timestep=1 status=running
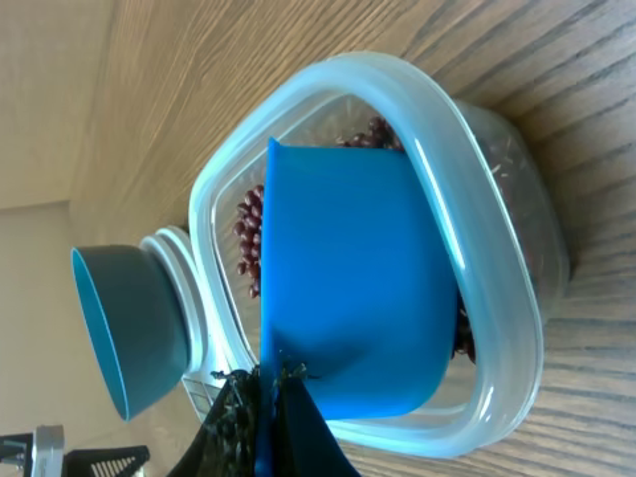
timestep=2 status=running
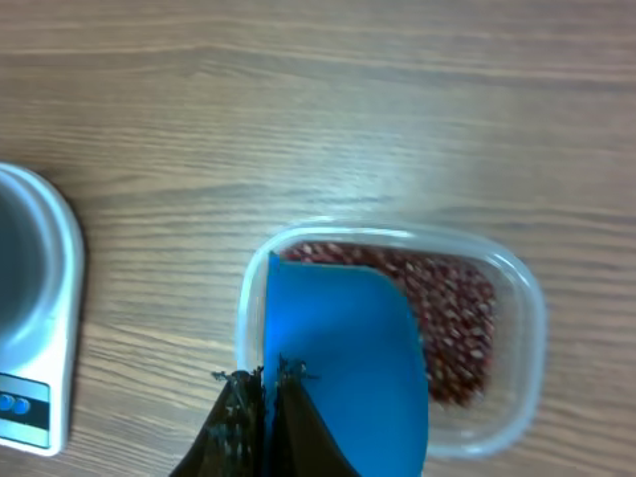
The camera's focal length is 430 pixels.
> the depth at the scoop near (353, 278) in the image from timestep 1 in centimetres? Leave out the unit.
10.4
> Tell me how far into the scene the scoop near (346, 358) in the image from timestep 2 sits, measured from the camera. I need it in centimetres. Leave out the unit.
10.4
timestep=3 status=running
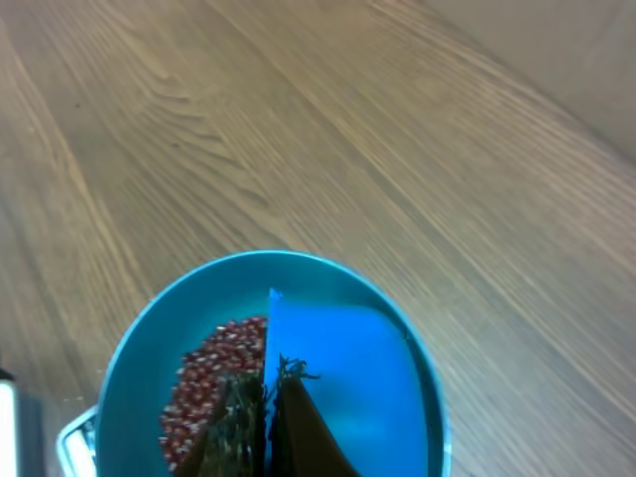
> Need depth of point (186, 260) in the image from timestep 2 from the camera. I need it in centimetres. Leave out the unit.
31.8
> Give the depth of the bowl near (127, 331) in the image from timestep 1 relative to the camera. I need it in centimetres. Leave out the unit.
32.2
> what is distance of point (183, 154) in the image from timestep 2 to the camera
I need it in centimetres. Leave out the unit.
31.8
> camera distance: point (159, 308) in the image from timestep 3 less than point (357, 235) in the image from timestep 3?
Yes.
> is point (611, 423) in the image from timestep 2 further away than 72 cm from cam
No.
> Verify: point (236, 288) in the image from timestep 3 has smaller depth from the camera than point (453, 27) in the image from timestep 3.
Yes.
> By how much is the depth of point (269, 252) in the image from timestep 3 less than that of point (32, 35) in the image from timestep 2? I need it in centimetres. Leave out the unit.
9.9
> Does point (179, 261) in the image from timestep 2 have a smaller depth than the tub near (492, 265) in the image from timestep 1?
No.
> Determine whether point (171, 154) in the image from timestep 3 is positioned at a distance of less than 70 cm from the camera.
Yes.
